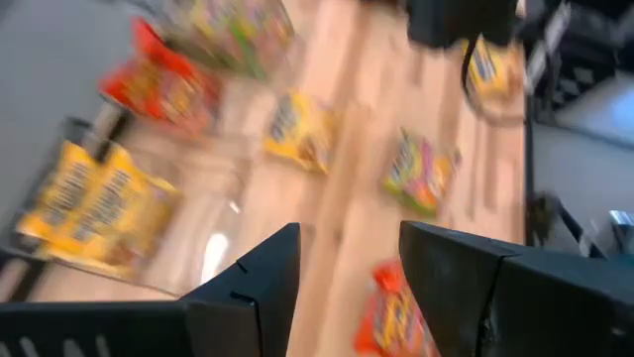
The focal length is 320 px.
From where the picture was taken, the yellow packet at (62, 194) is about 15.9 in away.
Taken left-right from the claw, the yellow packet at (62, 194) is located 13.3 in left.
